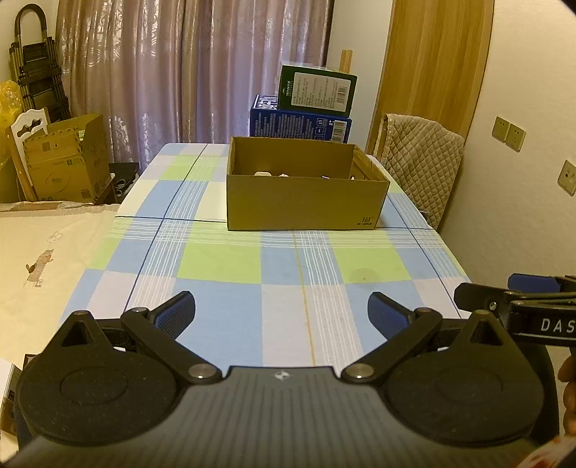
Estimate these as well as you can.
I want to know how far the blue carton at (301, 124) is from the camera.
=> 69.7 cm
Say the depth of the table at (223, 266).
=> 46.9 cm
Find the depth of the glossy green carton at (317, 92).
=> 64.2 cm
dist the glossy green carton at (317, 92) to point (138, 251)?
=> 57.5 cm
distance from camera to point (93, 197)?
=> 108.0 cm
